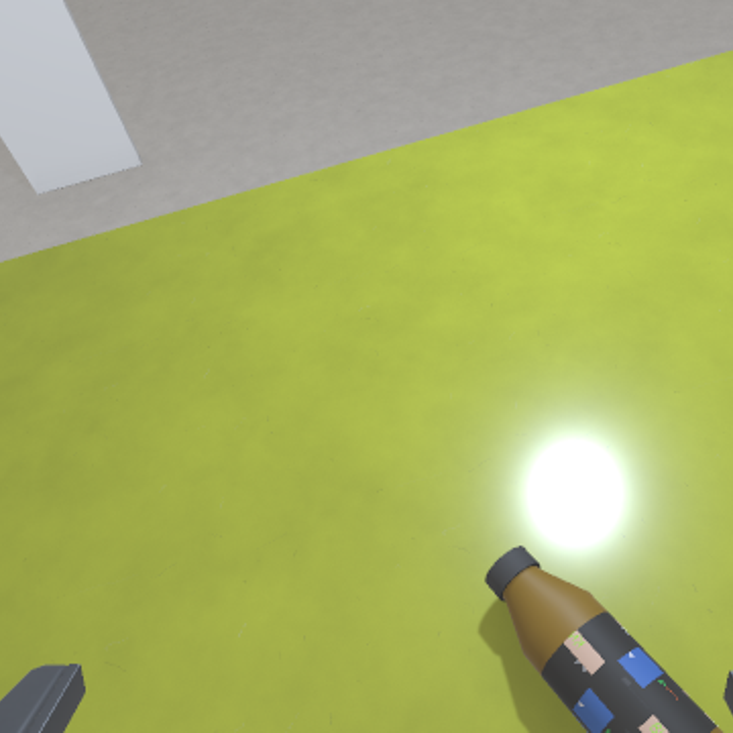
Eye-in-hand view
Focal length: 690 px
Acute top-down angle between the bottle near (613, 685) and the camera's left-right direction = 57 deg
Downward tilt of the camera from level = 48 deg
